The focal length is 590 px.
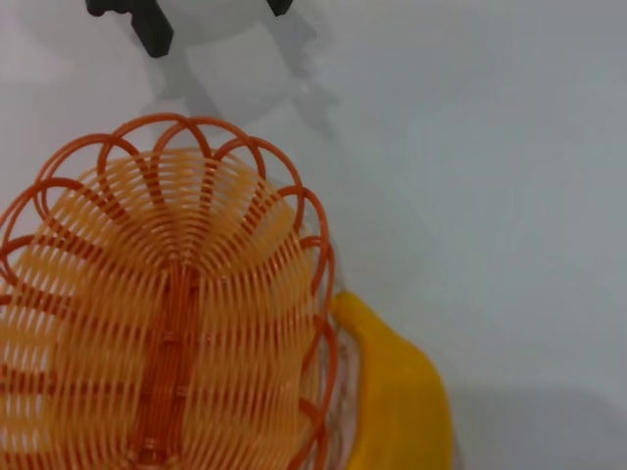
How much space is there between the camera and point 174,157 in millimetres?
260

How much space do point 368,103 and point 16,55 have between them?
19.5 cm

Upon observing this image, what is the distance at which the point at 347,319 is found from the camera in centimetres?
25.1

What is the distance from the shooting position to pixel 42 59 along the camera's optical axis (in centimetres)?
32.8

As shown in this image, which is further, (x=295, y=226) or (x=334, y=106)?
(x=334, y=106)

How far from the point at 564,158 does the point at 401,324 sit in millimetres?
138

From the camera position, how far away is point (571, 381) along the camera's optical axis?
0.251m

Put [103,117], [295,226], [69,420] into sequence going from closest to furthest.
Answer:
[69,420]
[295,226]
[103,117]

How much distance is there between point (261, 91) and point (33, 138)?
11.8 cm

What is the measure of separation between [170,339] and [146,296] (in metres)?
0.023

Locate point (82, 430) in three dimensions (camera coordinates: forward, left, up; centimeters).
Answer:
(22.6, 8.9, -7.3)

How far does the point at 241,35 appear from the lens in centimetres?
35.0

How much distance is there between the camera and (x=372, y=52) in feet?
1.153

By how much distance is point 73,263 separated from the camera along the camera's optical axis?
9.92 inches

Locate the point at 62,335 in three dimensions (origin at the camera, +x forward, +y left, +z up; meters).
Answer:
(0.240, 0.103, -0.040)

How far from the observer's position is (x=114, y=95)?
1.042ft

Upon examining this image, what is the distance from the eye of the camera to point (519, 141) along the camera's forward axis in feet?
1.059

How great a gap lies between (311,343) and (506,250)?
0.358 feet

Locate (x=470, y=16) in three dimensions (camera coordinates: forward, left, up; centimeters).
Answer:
(37.6, -9.5, 13.8)

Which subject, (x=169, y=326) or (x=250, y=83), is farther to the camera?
(x=250, y=83)

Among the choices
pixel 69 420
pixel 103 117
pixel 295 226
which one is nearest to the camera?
pixel 69 420

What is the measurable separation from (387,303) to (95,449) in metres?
0.131

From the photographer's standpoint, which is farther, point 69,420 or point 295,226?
point 295,226
